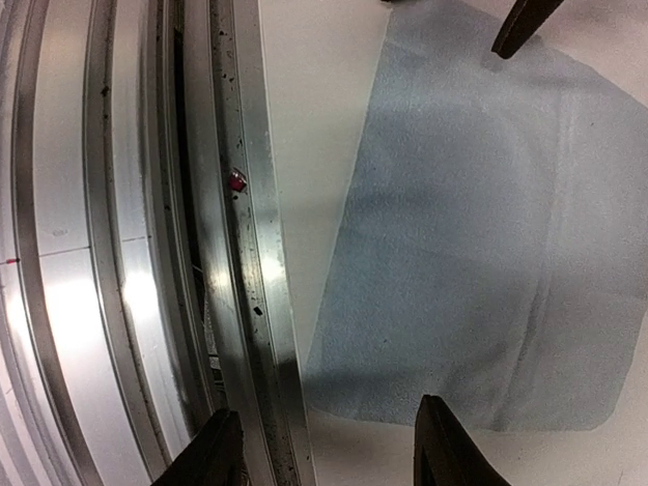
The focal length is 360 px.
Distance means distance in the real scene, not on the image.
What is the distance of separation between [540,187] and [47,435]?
0.182 metres

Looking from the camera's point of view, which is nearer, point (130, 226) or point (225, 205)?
point (130, 226)

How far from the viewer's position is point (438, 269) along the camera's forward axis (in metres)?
0.100

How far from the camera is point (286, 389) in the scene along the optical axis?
0.109 meters

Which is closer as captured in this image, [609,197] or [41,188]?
[41,188]

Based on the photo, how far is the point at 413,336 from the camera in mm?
100

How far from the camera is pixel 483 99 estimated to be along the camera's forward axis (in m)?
0.100

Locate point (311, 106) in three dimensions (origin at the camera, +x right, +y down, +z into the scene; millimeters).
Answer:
(-3, -39, 97)

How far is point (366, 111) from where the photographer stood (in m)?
0.098

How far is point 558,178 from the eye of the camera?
0.102 m

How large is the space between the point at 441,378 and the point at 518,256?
0.045 metres

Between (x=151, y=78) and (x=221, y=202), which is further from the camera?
(x=221, y=202)

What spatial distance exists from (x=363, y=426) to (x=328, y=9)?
0.428 feet

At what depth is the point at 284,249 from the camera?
0.318 feet

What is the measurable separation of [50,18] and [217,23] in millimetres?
61

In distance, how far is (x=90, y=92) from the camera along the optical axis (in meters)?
0.081

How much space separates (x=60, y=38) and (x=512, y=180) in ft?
0.497

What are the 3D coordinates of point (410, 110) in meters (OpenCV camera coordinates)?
(0.025, -0.039, 0.098)

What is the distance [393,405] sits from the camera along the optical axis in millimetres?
100

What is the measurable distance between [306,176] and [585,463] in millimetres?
166

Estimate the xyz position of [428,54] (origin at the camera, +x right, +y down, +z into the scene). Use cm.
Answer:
(3.3, -5.9, 9.8)
